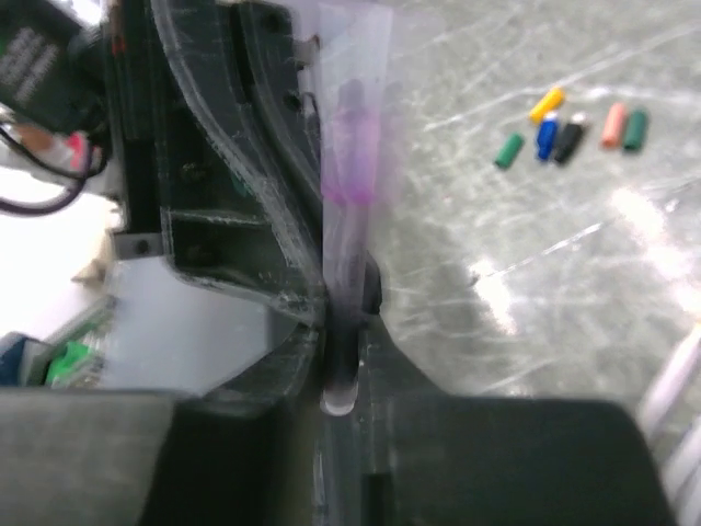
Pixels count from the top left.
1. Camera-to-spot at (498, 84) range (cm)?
41.7 cm or so.
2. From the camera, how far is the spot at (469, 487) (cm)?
Roughly 3.0 cm.
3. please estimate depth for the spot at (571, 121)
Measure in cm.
Estimated at 33.8 cm.
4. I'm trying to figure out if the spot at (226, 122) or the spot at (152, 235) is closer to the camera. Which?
The spot at (226, 122).
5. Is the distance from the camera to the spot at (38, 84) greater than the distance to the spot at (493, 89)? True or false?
False
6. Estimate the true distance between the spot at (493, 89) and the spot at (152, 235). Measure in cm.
Best guess: 36.6 cm.
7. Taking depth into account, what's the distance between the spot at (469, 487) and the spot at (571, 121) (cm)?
Around 36.9 cm, point to point.
